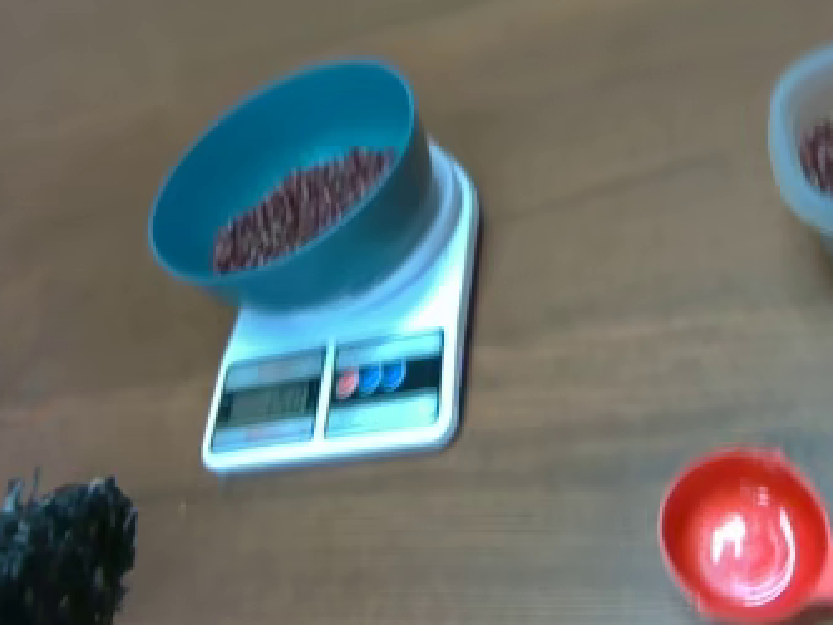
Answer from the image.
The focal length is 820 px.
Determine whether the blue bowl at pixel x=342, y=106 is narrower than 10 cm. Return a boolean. False
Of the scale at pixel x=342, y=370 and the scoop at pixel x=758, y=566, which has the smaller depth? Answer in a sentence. For the scale at pixel x=342, y=370 versus the scoop at pixel x=758, y=566, closer to the camera is the scoop.
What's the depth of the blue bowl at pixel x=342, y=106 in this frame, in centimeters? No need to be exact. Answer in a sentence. The blue bowl at pixel x=342, y=106 appears at a camera distance of 52 cm.
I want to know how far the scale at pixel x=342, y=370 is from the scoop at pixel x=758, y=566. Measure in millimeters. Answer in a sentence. As the crow flies, the scale at pixel x=342, y=370 to the scoop at pixel x=758, y=566 is 243 mm.
